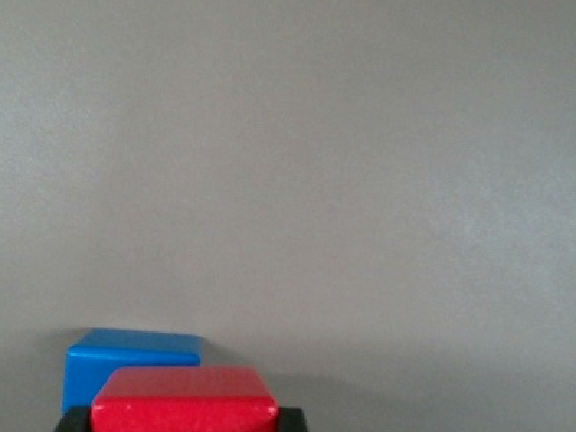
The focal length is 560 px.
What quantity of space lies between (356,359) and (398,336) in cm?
2.2

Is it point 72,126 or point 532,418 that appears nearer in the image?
point 72,126

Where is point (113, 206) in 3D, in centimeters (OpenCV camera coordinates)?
(-7.9, -0.4, 24.6)

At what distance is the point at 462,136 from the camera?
273mm

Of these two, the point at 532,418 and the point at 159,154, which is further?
the point at 532,418

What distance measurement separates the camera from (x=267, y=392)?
0.155 metres

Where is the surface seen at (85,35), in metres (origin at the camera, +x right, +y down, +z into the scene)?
(-0.092, -0.083, 0.248)

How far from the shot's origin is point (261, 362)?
0.253 meters

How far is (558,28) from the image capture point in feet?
0.927

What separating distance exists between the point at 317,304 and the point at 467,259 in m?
0.074

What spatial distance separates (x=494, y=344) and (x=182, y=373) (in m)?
0.164

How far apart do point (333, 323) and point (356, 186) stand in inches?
2.52

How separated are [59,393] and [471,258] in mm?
200

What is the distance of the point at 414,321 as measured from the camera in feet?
0.870

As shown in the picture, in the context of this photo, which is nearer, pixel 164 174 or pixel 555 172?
pixel 164 174

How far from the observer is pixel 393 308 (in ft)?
0.866

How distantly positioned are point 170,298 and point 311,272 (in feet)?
0.216

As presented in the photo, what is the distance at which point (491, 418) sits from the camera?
269 millimetres

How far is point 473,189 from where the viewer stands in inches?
10.73

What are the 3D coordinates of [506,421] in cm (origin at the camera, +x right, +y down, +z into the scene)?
(10.2, 9.7, 27.0)

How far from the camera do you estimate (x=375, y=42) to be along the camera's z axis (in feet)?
0.880
